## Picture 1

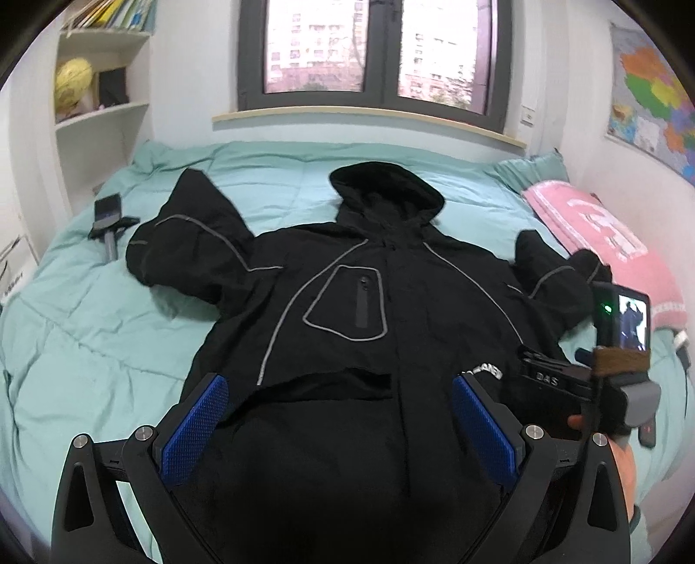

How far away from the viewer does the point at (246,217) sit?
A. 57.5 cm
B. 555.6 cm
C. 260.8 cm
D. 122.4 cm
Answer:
A.
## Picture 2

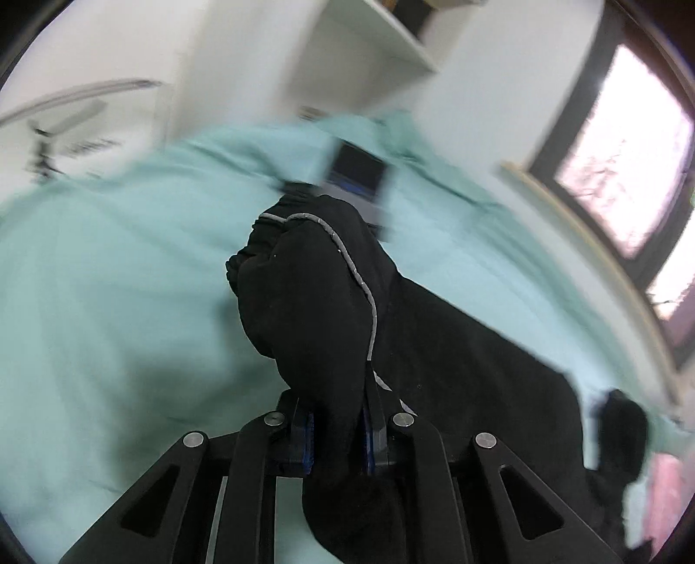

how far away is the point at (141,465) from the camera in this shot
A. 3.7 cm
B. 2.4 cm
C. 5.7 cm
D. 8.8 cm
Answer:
D.
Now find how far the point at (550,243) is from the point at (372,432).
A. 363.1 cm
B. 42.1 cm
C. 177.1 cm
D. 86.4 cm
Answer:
D.
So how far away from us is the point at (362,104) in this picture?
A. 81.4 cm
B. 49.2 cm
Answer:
A.
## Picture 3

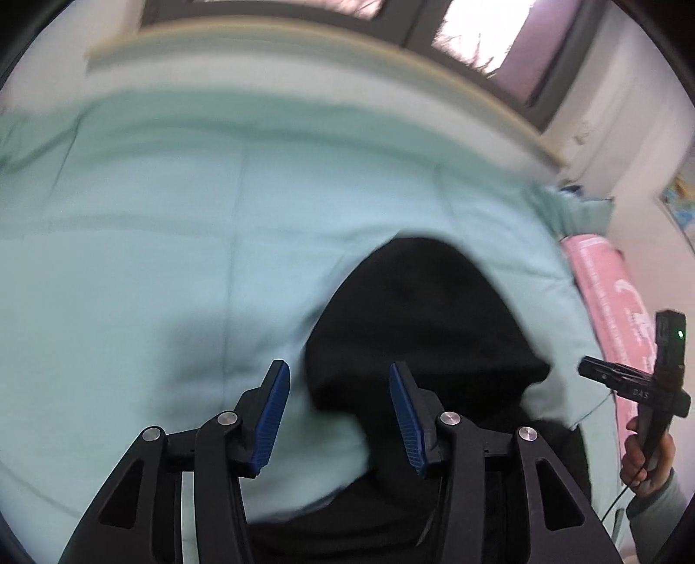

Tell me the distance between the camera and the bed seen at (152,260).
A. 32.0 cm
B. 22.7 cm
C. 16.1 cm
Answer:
B.
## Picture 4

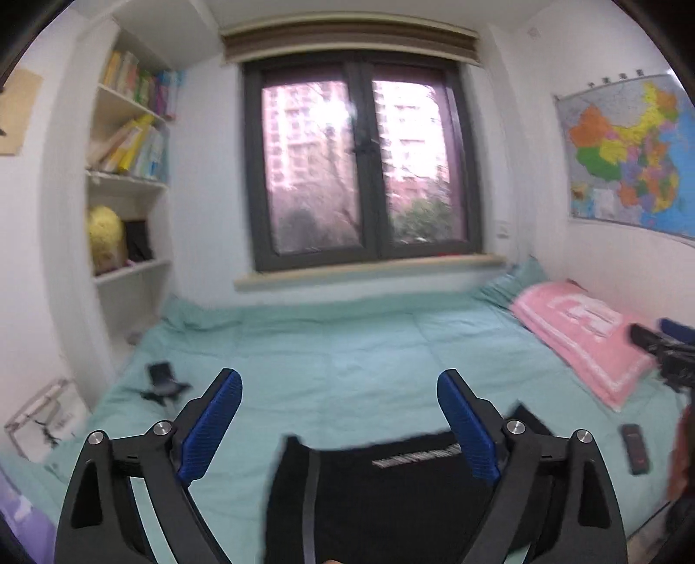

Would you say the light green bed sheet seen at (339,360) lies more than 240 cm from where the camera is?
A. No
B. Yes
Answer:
A.
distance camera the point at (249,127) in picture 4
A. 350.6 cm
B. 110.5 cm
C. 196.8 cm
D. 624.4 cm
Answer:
B.
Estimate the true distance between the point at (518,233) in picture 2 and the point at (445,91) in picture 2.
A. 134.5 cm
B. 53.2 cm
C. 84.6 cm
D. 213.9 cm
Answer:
B.
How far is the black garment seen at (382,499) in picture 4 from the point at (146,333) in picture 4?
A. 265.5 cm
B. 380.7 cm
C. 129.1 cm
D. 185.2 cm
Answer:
C.
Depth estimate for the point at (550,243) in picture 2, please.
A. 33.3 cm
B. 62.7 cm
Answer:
B.
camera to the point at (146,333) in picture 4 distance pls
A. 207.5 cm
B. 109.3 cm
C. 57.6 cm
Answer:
B.
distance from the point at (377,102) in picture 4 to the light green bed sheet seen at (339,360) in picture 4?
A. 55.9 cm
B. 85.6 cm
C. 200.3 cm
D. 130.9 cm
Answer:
D.
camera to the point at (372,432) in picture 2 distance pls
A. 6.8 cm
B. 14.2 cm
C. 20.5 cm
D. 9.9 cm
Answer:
A.
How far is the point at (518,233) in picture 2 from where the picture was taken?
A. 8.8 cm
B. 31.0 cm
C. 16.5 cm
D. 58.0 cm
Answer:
D.
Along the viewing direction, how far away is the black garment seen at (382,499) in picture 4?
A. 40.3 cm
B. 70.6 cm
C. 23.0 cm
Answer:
A.
